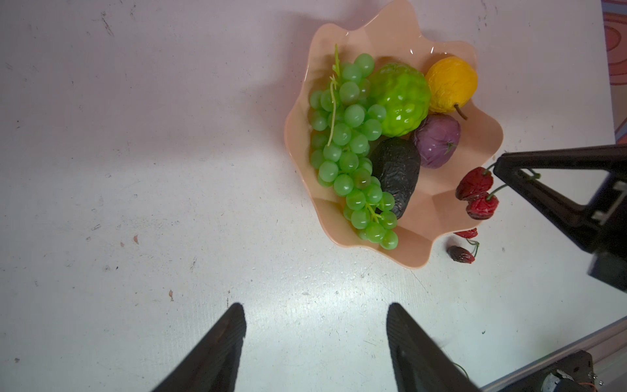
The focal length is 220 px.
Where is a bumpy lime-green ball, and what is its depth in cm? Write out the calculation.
Position in the image: (401, 93)
Edges: (390, 63), (412, 130)
Span in the image = √((412 − 390)² + (130 − 63)²) = 71 px
Real span ≈ 6.8 cm
Distance = focal length × real span ÷ span in the image = 220 × 6.8 ÷ 71 = 21.1 cm
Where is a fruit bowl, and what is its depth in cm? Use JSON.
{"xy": [390, 37], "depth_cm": 24.2}
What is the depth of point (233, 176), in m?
0.244
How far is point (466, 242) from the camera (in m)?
0.327
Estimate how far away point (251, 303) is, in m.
0.248
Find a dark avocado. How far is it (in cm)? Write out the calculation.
Position in the image: (395, 157)
Edges: (383, 141), (411, 194)
Span in the image = √((411 − 383)² + (194 − 141)²) = 60 px
Real span ≈ 6.2 cm
Distance = focal length × real span ÷ span in the image = 220 × 6.2 ÷ 60 = 22.7 cm
